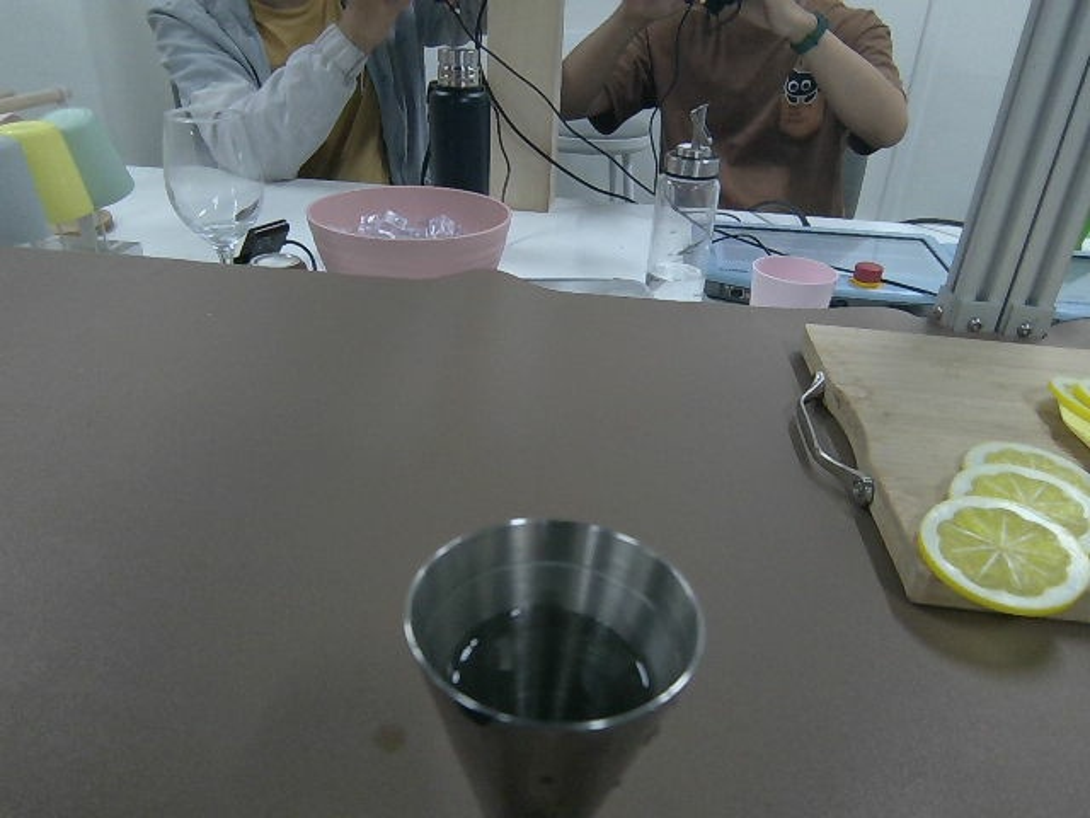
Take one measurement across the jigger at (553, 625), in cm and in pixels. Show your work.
True span ≈ 4.7 cm
Endpoints: (508, 521), (621, 779)
Span in the image = sqrt((621 - 508)^2 + (779 - 521)^2) = 282 px
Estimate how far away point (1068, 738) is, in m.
0.251
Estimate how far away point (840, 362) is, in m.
0.452
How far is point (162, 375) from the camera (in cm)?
43.5
